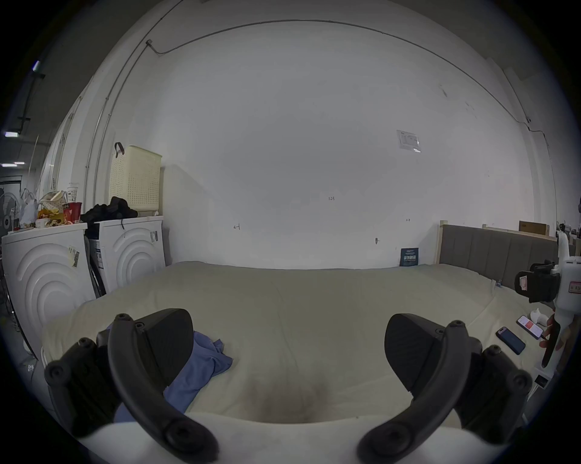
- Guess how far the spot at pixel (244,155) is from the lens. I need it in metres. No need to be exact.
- 1.11 metres
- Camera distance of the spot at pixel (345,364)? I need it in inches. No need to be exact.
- 12 inches
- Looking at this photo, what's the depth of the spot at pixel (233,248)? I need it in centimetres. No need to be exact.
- 118 centimetres
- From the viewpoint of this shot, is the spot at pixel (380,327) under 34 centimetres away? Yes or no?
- No
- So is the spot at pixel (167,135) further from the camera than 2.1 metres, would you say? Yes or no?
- No
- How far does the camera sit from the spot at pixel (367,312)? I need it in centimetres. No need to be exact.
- 54 centimetres
